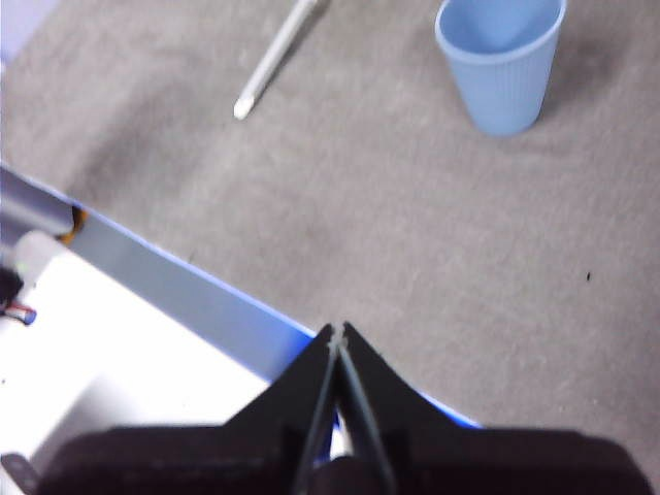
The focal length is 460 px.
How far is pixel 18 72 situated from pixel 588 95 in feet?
2.570

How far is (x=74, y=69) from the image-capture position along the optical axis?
26.00 inches

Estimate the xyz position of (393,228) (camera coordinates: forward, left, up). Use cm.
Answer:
(40.0, -4.8, 1.5)

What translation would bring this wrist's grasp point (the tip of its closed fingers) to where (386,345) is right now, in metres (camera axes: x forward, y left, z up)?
(0.230, -0.038, -0.052)

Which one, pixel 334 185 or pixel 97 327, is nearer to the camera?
pixel 334 185

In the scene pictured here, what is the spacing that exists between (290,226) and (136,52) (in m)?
0.379

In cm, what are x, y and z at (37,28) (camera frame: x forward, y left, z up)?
(74.7, 48.4, 35.1)

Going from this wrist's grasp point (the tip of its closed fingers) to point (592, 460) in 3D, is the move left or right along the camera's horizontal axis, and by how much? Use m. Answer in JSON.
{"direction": "right", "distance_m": 0.030}

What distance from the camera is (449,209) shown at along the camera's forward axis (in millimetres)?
389

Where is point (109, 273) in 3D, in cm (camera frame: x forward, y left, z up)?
(50.0, 24.4, -3.0)

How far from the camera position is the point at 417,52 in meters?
0.464

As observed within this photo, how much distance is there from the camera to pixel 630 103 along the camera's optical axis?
1.211ft

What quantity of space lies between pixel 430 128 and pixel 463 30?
0.091 meters

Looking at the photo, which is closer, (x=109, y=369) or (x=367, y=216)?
(x=367, y=216)

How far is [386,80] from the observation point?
46.4cm

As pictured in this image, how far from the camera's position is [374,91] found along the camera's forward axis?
0.463 meters

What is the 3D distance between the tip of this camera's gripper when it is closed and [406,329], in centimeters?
23.9

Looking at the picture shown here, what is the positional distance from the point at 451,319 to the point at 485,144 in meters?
0.155

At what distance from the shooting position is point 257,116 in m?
0.506

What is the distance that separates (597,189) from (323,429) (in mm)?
333

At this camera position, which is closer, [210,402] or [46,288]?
[210,402]

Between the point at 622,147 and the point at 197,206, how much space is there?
387 millimetres

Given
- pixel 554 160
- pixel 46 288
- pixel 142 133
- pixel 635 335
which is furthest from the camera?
pixel 142 133

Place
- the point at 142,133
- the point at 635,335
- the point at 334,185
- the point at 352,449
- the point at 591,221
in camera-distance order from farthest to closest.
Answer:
the point at 142,133, the point at 334,185, the point at 591,221, the point at 635,335, the point at 352,449

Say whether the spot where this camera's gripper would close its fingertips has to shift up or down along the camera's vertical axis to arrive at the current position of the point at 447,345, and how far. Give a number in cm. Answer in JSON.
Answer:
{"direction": "down", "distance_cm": 4.9}

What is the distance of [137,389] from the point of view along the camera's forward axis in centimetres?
42.7

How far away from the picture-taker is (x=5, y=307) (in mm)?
500
